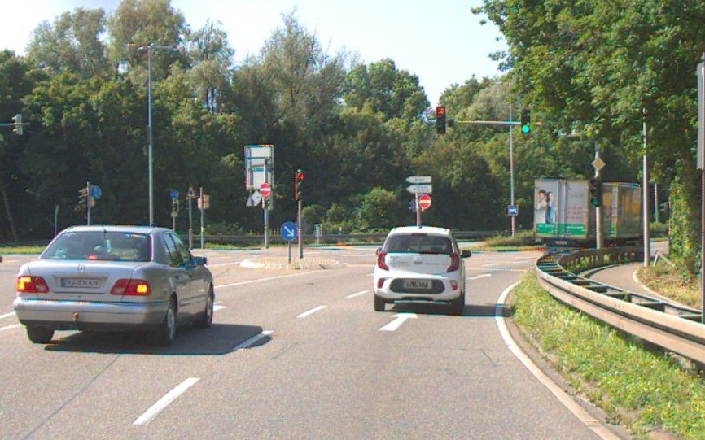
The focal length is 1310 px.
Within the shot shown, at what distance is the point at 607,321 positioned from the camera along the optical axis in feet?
49.1

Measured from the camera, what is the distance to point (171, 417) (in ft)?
34.8

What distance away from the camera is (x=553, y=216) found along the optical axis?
200 ft

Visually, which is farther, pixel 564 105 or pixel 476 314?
pixel 564 105

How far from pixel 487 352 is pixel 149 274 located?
4.57 meters

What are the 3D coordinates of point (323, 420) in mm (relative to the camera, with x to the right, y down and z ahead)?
(-232, 1547, 10675)

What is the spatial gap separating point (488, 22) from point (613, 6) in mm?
11606

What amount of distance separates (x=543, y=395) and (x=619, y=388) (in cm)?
111

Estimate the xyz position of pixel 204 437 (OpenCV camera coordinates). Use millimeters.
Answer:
(-1084, 1524, 9648)

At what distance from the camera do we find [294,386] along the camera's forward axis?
12.9 m

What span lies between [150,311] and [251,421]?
4727 mm

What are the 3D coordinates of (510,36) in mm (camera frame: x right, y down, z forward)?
(3926, -4349, 32546)

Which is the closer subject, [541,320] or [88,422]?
[88,422]

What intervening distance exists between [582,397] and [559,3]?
14.4 metres

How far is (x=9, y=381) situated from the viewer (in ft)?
42.2

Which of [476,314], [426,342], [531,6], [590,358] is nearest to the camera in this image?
[590,358]

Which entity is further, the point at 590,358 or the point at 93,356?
the point at 93,356

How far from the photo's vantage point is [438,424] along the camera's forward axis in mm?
10494

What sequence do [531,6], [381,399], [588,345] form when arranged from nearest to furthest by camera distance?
[381,399]
[588,345]
[531,6]

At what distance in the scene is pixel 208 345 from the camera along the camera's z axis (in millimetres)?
17262

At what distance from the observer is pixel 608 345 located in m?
14.6

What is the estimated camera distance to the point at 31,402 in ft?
37.3

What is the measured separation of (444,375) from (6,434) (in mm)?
5594
